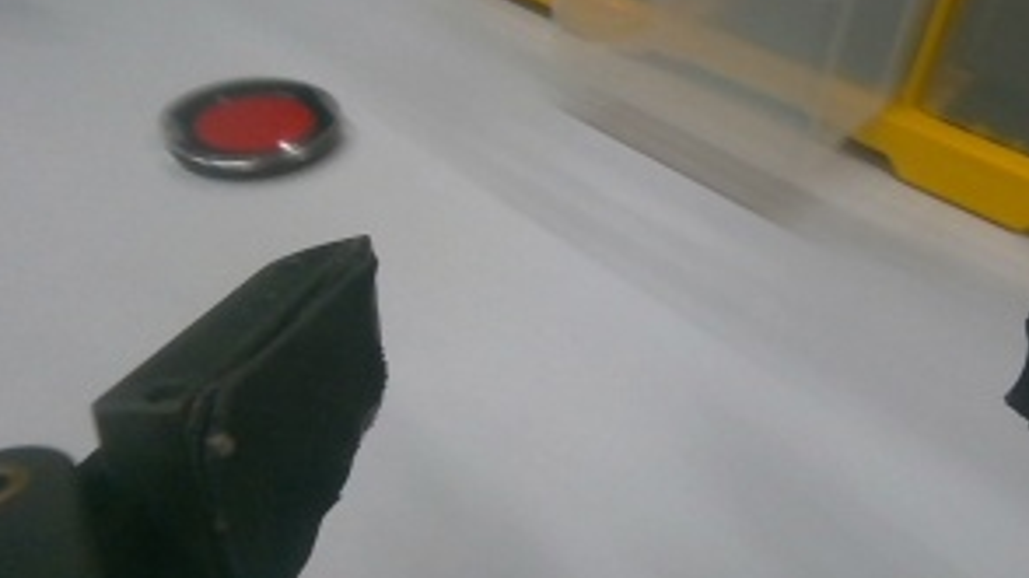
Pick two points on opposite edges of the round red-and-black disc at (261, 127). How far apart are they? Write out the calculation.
Actual size ≈ 6.0 cm
Opposite edges: (166, 127), (337, 127)
Apparent size = 337 − 166 = 171 px
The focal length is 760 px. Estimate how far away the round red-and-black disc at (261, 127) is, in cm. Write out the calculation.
Distance from the camera = focal length × actual size / apparent size = 760 × 6.0 / 171 = 26.7 cm
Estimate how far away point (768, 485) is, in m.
0.189
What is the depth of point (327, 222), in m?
0.252
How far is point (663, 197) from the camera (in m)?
0.285
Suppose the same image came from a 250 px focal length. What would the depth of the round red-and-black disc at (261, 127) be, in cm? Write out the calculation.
Distance from the camera = focal length × actual size / apparent size = 250 × 6.0 / 171 = 8.8 cm
